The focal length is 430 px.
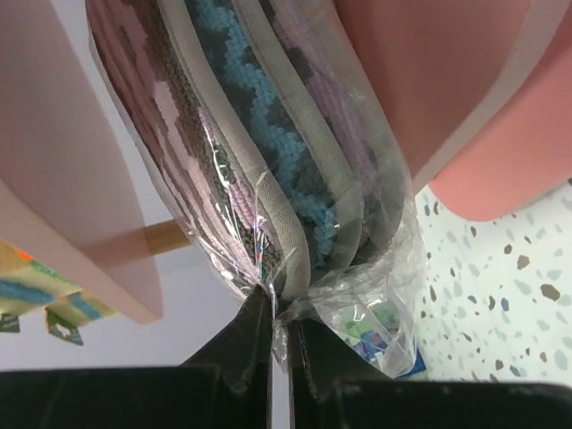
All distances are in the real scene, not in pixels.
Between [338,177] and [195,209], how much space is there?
4.0cm

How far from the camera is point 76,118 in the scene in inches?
9.21

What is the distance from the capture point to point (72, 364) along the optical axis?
0.99 meters

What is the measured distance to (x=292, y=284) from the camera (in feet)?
0.37

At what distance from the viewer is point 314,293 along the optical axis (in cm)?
11.6

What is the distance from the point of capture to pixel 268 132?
10.7 cm

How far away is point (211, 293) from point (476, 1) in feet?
3.38

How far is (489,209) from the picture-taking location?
405 millimetres

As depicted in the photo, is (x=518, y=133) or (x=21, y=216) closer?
(x=21, y=216)

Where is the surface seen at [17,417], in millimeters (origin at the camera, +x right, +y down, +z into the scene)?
(-20, 15, 30)

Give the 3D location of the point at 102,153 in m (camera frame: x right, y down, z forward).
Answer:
(-0.126, -0.041, 0.291)

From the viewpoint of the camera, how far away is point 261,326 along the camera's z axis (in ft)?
0.32

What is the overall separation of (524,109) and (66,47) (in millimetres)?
332

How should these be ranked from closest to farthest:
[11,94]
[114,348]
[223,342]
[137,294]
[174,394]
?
[174,394] → [223,342] → [11,94] → [137,294] → [114,348]

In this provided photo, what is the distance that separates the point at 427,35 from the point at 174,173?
0.378ft

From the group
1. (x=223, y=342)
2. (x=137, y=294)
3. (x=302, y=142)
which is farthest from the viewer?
(x=137, y=294)

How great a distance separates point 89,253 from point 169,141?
8.8cm

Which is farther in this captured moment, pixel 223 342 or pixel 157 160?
pixel 157 160

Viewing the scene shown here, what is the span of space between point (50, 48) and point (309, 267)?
0.19m

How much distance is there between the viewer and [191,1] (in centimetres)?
10.7

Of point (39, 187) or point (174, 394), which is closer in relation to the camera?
point (174, 394)

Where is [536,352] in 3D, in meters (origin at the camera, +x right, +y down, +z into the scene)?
(0.259, 0.143, 0.429)

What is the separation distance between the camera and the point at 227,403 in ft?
0.13
